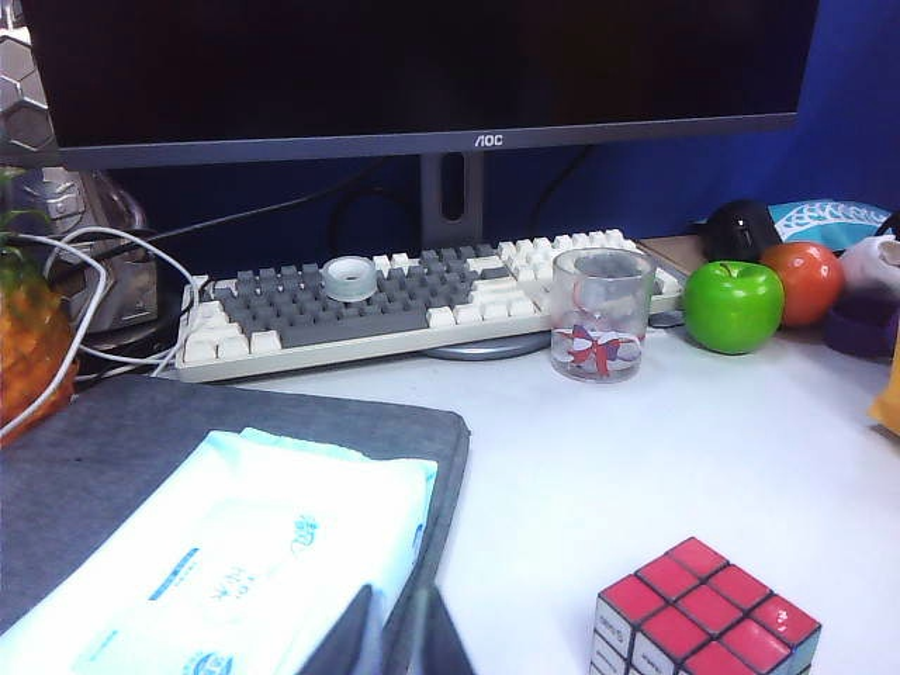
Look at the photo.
(1) Please say distance from gripper finger tip until the wipes pack at [266, 564]. In centimeters, please. Round it. Leave out the unit.
Solution: 17
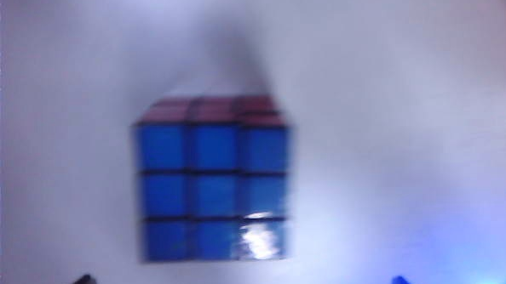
(2) Please say distance from gripper finger tip until the cube at [214, 181]. In centimeters, please. Round it. Leave out the unit.
Solution: 6
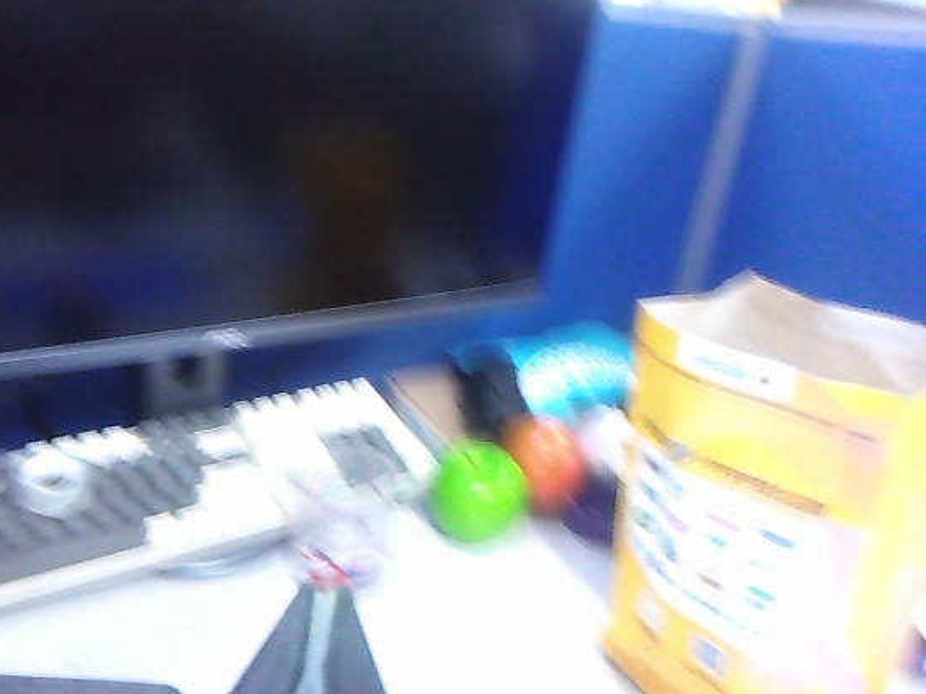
(3) Please say distance from gripper finger tip until the bag at [766, 517]. In centimeters, please. Round it. Leave out the unit.
Solution: 37
